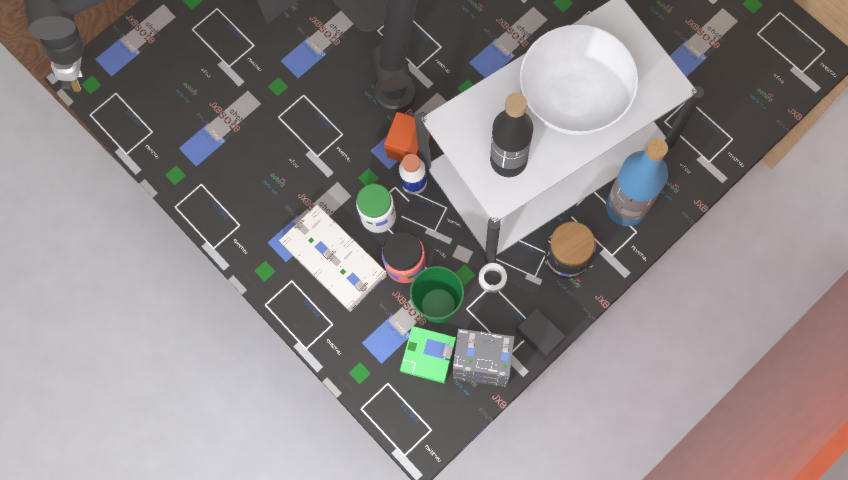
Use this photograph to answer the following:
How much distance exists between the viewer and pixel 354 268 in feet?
5.834

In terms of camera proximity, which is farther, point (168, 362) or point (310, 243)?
point (168, 362)

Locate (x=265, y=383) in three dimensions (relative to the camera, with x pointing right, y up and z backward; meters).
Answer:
(-0.374, -0.338, -2.376)

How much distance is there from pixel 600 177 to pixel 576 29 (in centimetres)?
33.3

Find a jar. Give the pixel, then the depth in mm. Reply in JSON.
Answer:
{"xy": [570, 250], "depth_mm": 1701}

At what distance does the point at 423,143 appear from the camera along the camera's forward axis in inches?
67.54

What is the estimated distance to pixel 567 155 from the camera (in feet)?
5.275

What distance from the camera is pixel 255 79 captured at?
192.0cm

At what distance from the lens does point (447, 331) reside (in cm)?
177.8

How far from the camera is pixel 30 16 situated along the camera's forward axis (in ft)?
4.312

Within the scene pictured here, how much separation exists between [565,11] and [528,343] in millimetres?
650

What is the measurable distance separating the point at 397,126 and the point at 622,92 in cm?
41.9

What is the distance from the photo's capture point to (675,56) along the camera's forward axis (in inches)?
74.81

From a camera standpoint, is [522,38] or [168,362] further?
[168,362]

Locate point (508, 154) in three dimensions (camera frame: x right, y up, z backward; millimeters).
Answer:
(126, 127, -1501)

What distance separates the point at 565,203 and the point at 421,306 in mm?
322

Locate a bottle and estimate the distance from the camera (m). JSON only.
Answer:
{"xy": [638, 184], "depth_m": 1.623}

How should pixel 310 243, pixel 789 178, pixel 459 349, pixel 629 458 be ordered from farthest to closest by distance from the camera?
pixel 789 178 > pixel 629 458 > pixel 310 243 > pixel 459 349

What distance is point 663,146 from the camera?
60.49 inches
